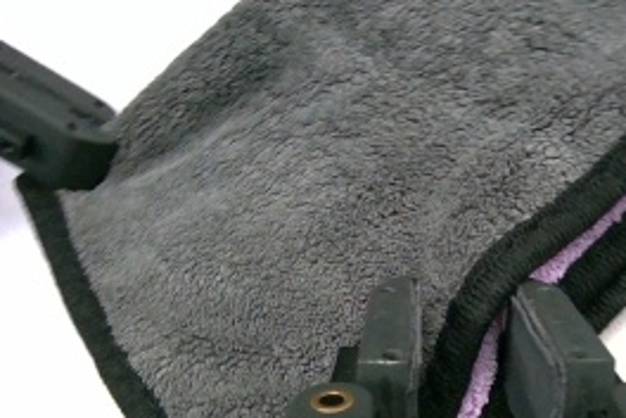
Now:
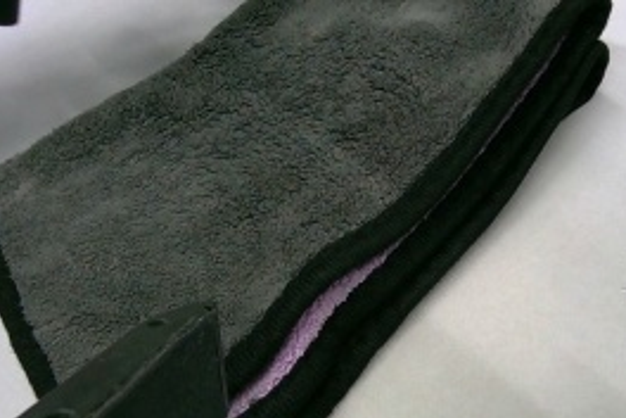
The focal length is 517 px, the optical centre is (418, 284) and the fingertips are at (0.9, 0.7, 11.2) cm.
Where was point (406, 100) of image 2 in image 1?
[580, 57]
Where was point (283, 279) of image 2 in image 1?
[442, 298]
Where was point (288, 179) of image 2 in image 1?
[436, 163]
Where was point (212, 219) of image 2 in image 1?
[344, 216]
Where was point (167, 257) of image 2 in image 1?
[292, 268]
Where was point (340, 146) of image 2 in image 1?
[495, 116]
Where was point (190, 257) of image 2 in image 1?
[325, 268]
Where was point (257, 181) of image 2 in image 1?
[394, 165]
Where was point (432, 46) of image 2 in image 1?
out of view
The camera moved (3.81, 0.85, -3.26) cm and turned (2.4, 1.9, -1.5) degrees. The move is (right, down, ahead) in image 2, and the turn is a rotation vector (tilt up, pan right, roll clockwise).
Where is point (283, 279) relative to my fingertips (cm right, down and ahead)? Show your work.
Match in image 1: (442, 298)
Lens distortion: small
With the camera's turn undone = (442, 298) rotated by (-2.4, -1.9, 1.5) degrees = (424, 320)
Shift in x = 424 − 283 = 141 px
Pixels from centre = 424 − 418 = 6 px
Depth = (focal length × move right − pixels from centre × move ahead) / shift = (517 × 3.81 − 6 × (-3.26)) / 141 = (1969.77 − (-19.56)) / 141 = 1989.33 / 141 = 14.1 cm
Right of the camera = (x − centre x) × depth / focal length = (283 − 418) × 14.1 / 517 = -3.7 cm
Down from the camera = (y − centre y) × depth / focal length = (279 − 284) × 14.1 / 517 = -0.1 cm
Offset = (right, down, depth) − fingertips = (-3.7, -0.1, 14.1) − (0.9, 0.7, 11.2) = (-4.6, -0.8, 2.9) cm
Between the fingers? no
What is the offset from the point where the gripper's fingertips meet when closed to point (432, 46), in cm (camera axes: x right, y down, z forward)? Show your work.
Match in image 1: out of view, so can't triangulate
Depth ≈ 17.9 cm
Right of the camera = (x − centre x) × depth / focal length = (432 − 418) × 17.9 / 517 = 0.5 cm
Down from the camera = (y − centre y) × depth / focal length = (46 − 284) × 17.9 / 517 = -8.2 cm
Offset = (right, down, depth) − fingertips = (0.5, -8.2, 17.9) − (0.9, 0.7, 11.2) = (-0.4, -8.9, 6.7) cm
Between the fingers? no
